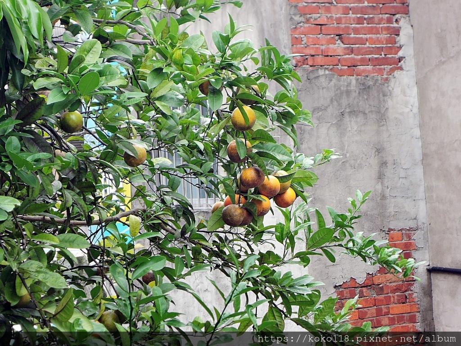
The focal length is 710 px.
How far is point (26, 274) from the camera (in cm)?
180.3
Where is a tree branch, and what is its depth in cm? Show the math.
Pixel: (80, 222)
Endpoints: (18, 218), (145, 211)
Size in the image = √((145 - 18)² + (218 - 211)²) = 127 px
True size ≈ 40.6 cm
Depth = focal length × true size / size in the image = 710 × 40.6 / 127 = 227.0 cm
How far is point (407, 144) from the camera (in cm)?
476.0
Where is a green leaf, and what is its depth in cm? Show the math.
Pixel: (149, 266)
Endpoints: (131, 276), (165, 258)
Size in the image = √((165 - 131)² + (276 - 258)²) = 38 px
True size ≈ 10.3 cm
Depth = focal length × true size / size in the image = 710 × 10.3 / 38 = 192.4 cm
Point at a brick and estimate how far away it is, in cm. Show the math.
Pixel: (395, 9)
Endpoints: (381, 9), (407, 9)
Size in the image = 407 - 381 = 26 px
True size ≈ 17.9 cm
Depth = focal length × true size / size in the image = 710 × 17.9 / 26 = 488.8 cm
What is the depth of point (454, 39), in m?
4.436
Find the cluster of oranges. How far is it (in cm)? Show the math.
Pixel: (252, 180)
Endpoints: (244, 106), (252, 220)
Size in the image = √((252 - 244)² + (220 - 106)²) = 114 px
True size ≈ 34.3 cm
Depth = focal length × true size / size in the image = 710 × 34.3 / 114 = 213.6 cm
